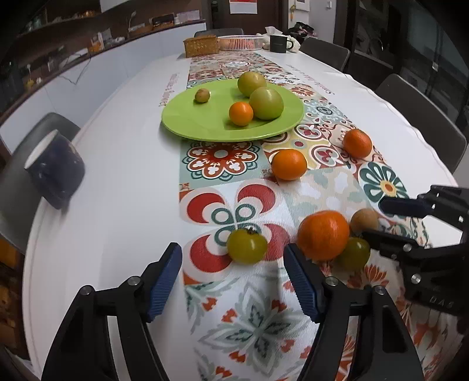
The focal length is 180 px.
Suppose the image is a map with north at the top. Is the green tomato located at (x=246, y=245) north of the black mug located at (x=275, y=48)? Answer: no
First claim: the green tomato located at (x=246, y=245) is nearer the camera than the black mug located at (x=275, y=48). Second claim: the black mug located at (x=275, y=48) is nearer the camera than the green tomato located at (x=246, y=245). Which is false, the first claim or the second claim? Answer: the second claim
